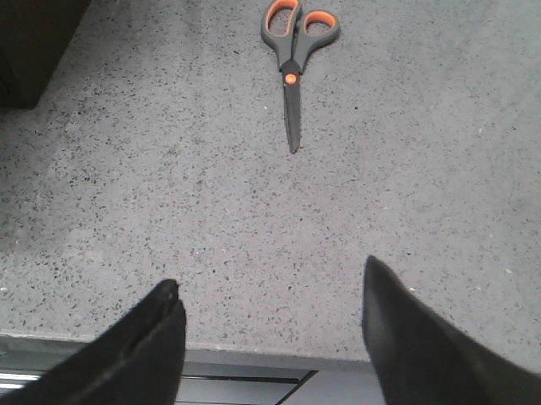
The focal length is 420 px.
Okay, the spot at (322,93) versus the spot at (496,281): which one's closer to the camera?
Going with the spot at (496,281).
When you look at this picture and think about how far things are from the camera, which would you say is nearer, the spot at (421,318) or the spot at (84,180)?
The spot at (421,318) is closer to the camera.
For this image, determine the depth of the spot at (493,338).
I'd estimate 0.274 metres.
